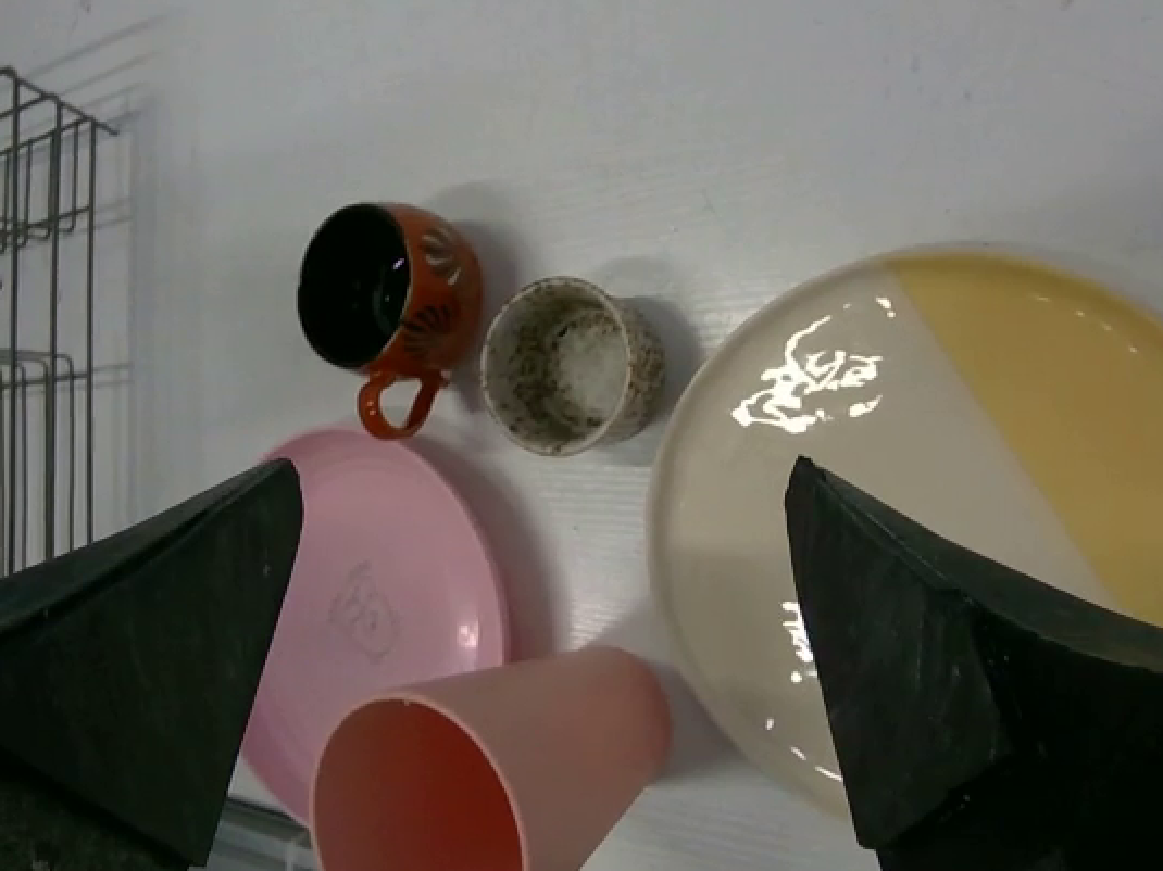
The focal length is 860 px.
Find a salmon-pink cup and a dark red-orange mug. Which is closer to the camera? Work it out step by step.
Salmon-pink cup: pixel (468, 789), depth ≈ 31.6 cm
Dark red-orange mug: pixel (357, 311), depth ≈ 40.8 cm
Comparison: 31.6 < 40.8
Closer to the camera: salmon-pink cup
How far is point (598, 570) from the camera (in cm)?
37.2
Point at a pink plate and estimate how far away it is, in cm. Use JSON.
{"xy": [394, 600], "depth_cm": 42.5}
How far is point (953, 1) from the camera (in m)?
0.311
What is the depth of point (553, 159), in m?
0.397
